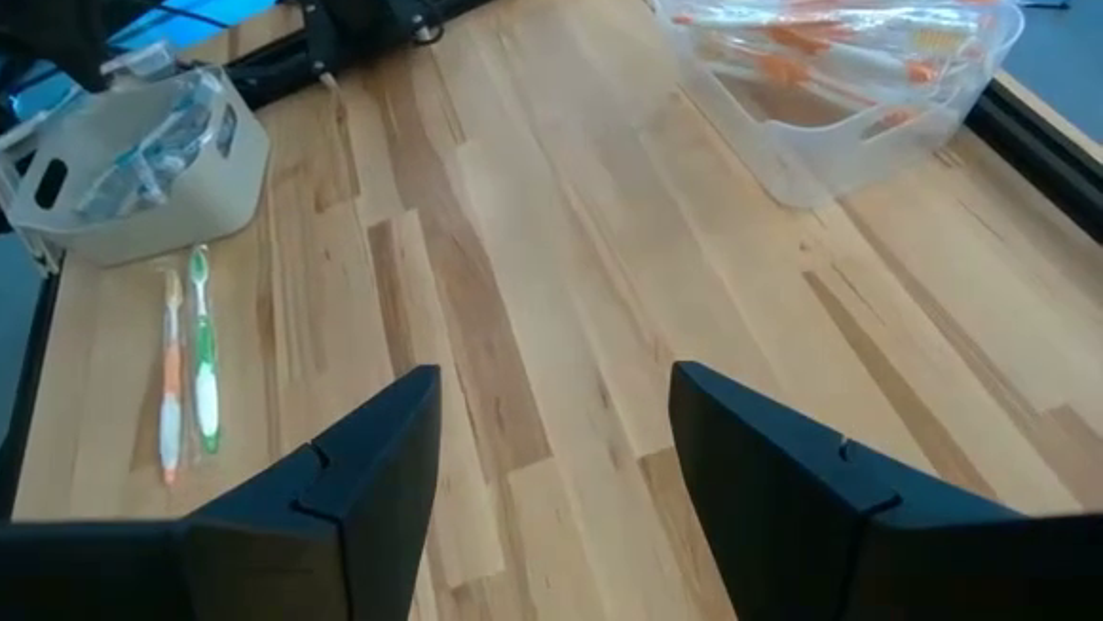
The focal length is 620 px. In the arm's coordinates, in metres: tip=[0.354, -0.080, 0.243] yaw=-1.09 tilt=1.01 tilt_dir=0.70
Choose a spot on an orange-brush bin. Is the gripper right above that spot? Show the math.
Orange-brush bin: pixel (838, 69)
Where the gripper would land: (692, 593)
Gap right in the picture ≈ 0.133 m
Gap up in the picture ≈ 0.262 m
Picture right, in the arm's axes = (cos(yaw), sin(yaw)) = (cos(-1.09), sin(-1.09)) = (0.462, -0.887)
Picture up, in the arm's axes = (-sin(yaw), cos(yaw)) = (0.887, 0.462)
Move = gap right × picture right + gap up × picture up = 0.133 × (0.462, -0.887) + 0.262 × (0.887, 0.462) = (0.294, 0.003) m
Goal = tip + move = (0.354, -0.080) + (0.294, 0.003) = (0.648, -0.077) m
Distance to move = √(0.294² + 0.003²) = 0.294 m
Lined up (within 0.02 m)? 0.294 ≥ 0.02, so no
